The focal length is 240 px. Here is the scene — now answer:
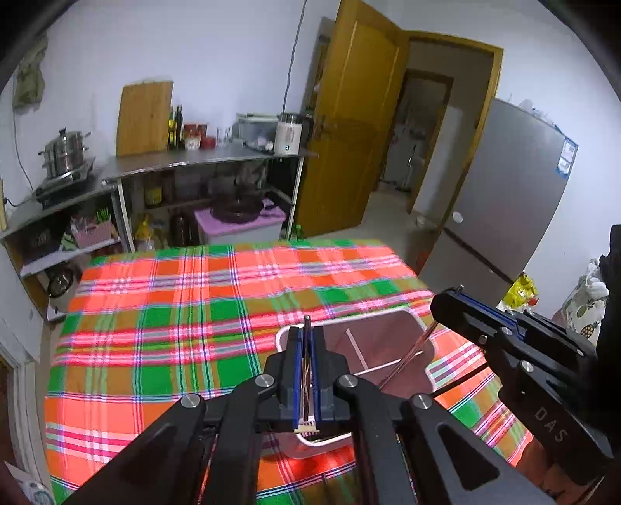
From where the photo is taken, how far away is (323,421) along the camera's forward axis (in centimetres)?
6.5

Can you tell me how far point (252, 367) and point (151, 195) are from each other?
130.9 cm

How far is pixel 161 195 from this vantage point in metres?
1.166

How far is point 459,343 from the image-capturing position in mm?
376

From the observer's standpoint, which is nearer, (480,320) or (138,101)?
(480,320)

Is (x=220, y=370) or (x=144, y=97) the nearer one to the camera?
(x=220, y=370)

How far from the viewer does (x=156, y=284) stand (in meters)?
0.372

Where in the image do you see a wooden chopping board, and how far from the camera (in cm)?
(144, 119), 88.8 cm

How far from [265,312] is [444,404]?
1.050 feet

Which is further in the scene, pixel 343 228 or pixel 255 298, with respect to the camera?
pixel 343 228

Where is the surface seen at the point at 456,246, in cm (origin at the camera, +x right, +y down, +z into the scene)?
(75.3, -13.0, 103.9)

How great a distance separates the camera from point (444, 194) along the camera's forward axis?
2468 millimetres

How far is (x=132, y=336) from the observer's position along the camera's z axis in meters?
0.271

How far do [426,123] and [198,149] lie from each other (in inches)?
126.17

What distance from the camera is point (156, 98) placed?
2.789 ft

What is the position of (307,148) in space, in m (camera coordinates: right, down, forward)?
(0.001, -0.774, 1.368)

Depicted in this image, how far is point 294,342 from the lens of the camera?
106mm

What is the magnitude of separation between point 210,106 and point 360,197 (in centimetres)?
145.4

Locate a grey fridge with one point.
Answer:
(501, 210)

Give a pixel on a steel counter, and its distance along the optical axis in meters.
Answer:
(202, 161), 0.942 meters
